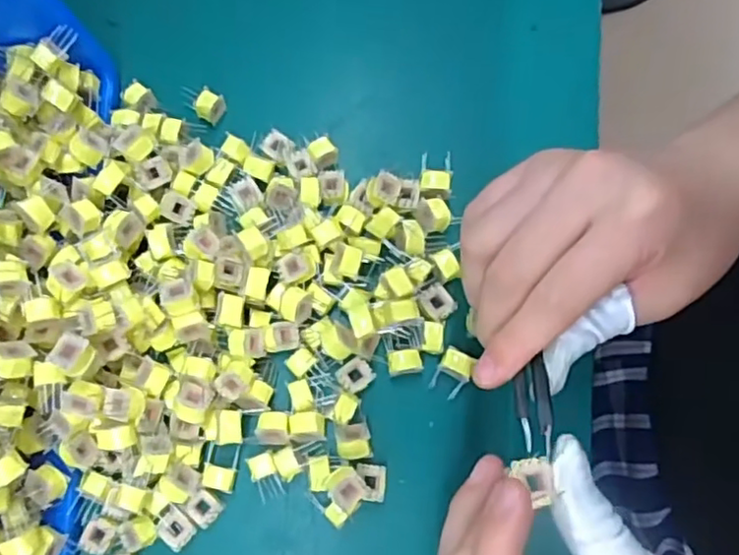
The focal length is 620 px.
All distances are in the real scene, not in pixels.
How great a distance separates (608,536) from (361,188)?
19.1 cm

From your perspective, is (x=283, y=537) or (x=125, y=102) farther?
(x=125, y=102)

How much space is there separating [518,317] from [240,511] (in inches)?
6.29

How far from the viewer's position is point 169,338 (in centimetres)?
29.3

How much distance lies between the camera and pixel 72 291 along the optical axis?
27.2 cm

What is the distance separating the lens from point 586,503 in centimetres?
22.4

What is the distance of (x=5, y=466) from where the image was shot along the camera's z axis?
23.9cm

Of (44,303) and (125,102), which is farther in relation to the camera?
(125,102)

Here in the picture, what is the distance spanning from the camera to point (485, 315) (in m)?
0.255

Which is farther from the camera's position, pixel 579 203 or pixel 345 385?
pixel 345 385

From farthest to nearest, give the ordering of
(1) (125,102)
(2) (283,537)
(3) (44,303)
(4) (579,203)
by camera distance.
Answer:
(1) (125,102) → (2) (283,537) → (3) (44,303) → (4) (579,203)

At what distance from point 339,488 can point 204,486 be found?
0.065m

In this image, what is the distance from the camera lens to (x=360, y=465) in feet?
0.966

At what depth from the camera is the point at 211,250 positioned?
0.987 ft

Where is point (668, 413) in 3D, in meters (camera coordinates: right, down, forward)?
(0.168, 0.078, 0.376)

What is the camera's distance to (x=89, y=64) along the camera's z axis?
327mm

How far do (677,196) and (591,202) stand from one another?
1.04 inches

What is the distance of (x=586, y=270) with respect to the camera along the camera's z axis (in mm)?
232

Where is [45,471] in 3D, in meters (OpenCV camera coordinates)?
(-0.151, 0.091, 0.273)

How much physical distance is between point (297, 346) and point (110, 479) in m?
0.109

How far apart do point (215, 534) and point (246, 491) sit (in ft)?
0.082

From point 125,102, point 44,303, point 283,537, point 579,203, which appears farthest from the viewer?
point 125,102

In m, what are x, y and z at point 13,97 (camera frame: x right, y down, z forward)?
(-0.171, -0.086, 0.284)
